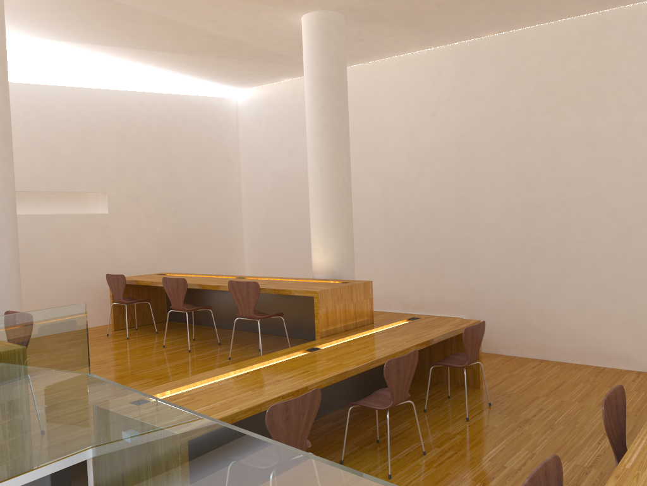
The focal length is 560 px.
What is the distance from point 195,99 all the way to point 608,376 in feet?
20.5

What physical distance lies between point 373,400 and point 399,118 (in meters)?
4.15

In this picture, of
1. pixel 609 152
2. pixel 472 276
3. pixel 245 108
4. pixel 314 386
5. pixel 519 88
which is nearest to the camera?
pixel 314 386

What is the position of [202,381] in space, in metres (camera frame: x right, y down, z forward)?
(-0.73, 0.83, 3.37)

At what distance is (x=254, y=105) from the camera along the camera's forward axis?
27.6 ft

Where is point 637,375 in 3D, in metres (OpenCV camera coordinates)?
(2.89, 1.22, 5.16)

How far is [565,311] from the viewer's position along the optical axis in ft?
18.7

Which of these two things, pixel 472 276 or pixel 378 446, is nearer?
pixel 378 446

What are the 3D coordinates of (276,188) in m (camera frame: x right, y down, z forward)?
(-0.69, -0.80, 8.21)

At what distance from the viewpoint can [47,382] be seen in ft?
9.18

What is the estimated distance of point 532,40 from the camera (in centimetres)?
577

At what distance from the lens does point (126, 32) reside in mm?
5855

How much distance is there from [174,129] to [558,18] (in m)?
4.97

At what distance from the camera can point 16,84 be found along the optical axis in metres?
6.19

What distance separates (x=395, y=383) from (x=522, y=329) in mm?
3109

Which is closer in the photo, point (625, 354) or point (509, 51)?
point (625, 354)

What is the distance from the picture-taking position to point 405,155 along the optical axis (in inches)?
268

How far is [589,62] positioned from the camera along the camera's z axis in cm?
543

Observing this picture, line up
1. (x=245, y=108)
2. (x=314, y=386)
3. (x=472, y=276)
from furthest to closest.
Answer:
(x=245, y=108)
(x=472, y=276)
(x=314, y=386)

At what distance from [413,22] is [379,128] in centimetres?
158

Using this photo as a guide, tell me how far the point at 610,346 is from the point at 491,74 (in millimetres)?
3046

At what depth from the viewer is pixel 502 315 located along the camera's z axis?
6.13m

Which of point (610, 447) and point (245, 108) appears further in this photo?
point (245, 108)
